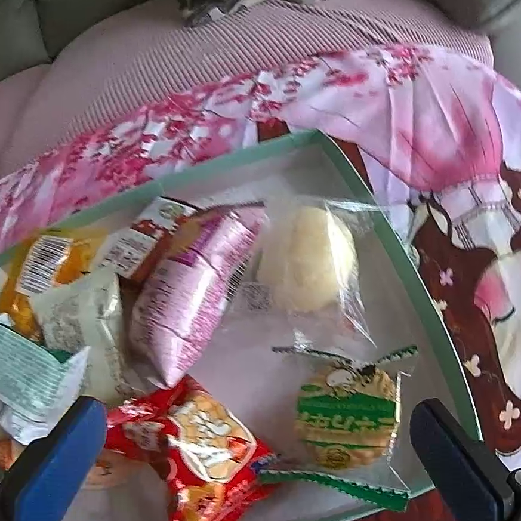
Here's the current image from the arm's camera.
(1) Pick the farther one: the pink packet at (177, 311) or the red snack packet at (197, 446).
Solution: The pink packet is further away.
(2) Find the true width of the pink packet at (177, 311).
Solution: 4.0 centimetres or so.
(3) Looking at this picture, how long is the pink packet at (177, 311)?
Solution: About 8.7 centimetres.
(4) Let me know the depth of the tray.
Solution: 17.2 centimetres.
